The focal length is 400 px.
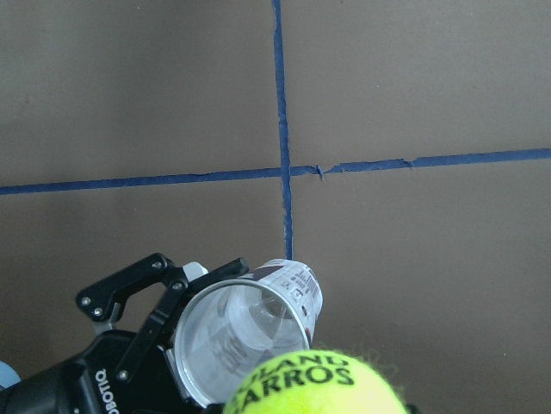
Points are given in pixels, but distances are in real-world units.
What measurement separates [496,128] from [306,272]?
0.256m

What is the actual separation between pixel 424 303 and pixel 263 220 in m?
0.187

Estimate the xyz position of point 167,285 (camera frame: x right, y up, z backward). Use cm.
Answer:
(-6.6, -4.9, -24.3)

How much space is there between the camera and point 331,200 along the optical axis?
427mm

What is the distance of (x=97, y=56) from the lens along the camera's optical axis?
1.589 ft

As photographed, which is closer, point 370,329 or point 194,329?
point 194,329

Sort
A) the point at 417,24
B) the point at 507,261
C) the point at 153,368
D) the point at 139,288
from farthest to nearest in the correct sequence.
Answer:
1. the point at 417,24
2. the point at 507,261
3. the point at 139,288
4. the point at 153,368

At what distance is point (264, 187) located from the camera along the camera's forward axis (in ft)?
1.441

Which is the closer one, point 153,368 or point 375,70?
point 153,368

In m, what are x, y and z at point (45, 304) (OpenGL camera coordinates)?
(-0.273, -0.117, -0.469)

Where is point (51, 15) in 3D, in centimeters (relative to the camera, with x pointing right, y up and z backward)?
(-28.4, 24.0, -49.9)

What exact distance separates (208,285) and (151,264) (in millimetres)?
37

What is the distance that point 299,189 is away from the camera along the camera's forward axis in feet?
1.421

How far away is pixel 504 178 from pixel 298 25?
27.4 centimetres

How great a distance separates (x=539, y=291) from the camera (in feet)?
1.273

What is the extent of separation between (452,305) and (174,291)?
0.292 m

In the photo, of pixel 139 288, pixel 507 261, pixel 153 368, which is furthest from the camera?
pixel 507 261

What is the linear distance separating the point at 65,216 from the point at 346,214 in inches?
12.97

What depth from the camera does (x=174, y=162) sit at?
1.503 feet

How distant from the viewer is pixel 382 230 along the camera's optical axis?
416mm

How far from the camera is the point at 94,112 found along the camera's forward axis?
479 millimetres

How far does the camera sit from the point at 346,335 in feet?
1.353

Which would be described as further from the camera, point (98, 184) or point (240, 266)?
point (98, 184)
